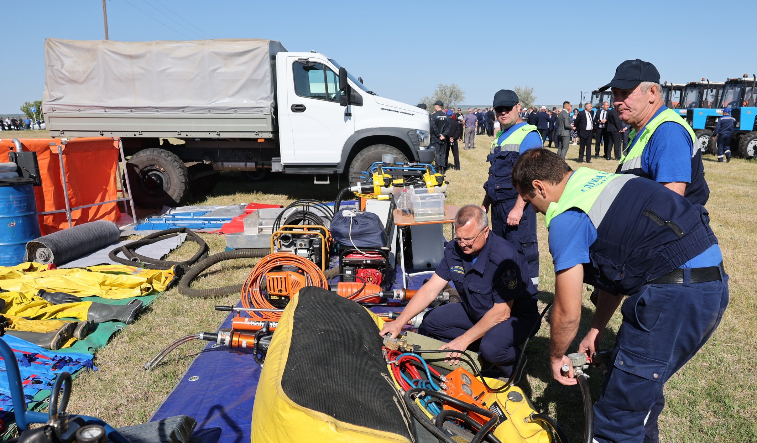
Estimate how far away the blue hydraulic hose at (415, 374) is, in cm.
236.1
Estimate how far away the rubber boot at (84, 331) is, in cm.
371.9
